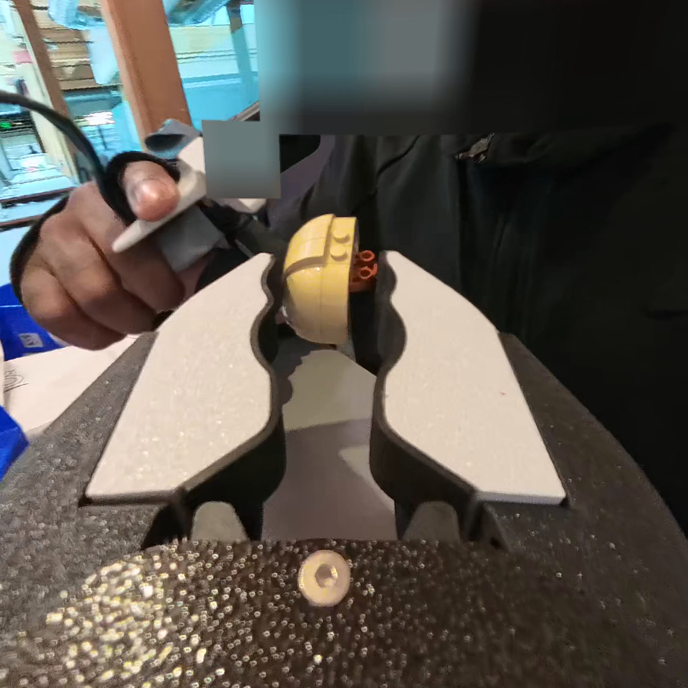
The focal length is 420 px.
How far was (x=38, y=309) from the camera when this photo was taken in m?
0.19

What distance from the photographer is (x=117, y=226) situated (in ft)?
0.60

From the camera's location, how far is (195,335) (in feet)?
0.30

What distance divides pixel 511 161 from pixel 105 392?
0.30m

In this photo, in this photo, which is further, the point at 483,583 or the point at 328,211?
the point at 328,211

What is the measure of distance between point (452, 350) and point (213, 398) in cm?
4.9

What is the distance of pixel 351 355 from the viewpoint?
56.5cm

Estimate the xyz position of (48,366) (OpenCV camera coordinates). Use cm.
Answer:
(-33.3, 2.1, 46.6)

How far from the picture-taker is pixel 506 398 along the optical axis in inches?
3.15

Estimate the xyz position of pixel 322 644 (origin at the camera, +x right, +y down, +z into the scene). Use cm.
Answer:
(-0.2, 3.1, 4.8)

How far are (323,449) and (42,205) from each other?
457.3 centimetres

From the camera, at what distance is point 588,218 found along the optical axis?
0.27 metres

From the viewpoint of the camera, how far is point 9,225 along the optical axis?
288.4 cm

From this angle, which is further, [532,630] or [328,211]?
[328,211]

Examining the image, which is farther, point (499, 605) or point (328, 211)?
point (328, 211)

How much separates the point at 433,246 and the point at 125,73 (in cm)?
157.2

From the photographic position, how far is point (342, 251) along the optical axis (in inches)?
4.80

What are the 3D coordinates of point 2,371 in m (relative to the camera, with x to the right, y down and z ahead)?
(-0.351, 0.024, 0.424)

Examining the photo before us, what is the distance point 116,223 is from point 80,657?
0.18 m

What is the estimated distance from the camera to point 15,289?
203 millimetres

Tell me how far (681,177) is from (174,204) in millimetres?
271
